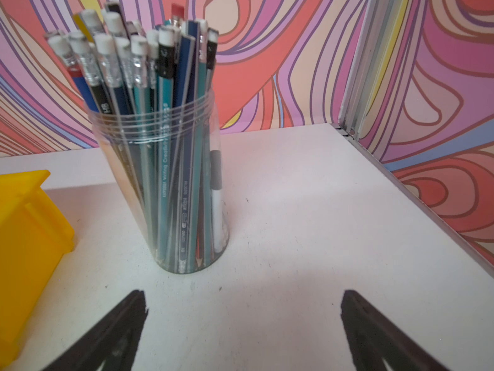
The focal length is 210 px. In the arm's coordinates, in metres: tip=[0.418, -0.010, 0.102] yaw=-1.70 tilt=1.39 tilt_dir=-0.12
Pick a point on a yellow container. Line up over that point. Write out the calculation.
Yellow container: at (12, 234)
Going straight down, the gripper lands at: (244, 368)
Offset right in the picture ≈ -0.181 m
Offset up in the picture ≈ 0.066 m
Picture right, in the arm's axes = (cos(yaw), sin(yaw)) = (cos(-1.70), sin(-1.70)) = (-0.129, -0.992)
Picture up, in the arm's axes = (-sin(yaw), cos(yaw)) = (0.992, -0.129)
Move = offset right × picture right + offset up × picture up = -0.181 × (-0.129, -0.992) + 0.066 × (0.992, -0.129) = (0.089, 0.171) m
Goal = tip + move = (0.418, -0.010) + (0.089, 0.171) = (0.507, 0.161) m
Length of the move = √(0.089² + 0.171²) = 0.193 m
Already lined up (within 0.02 m)? 0.193 ≥ 0.02, so no
